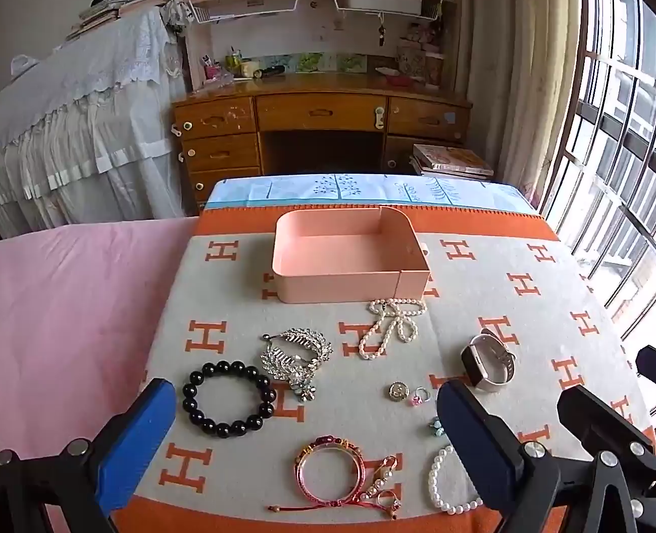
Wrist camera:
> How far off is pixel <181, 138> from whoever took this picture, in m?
about 1.101 m
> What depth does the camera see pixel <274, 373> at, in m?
about 0.290 m
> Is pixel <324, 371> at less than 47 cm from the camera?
yes
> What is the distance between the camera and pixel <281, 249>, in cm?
about 40.3 cm
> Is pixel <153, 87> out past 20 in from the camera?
yes
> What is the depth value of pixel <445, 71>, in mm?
about 1145 mm
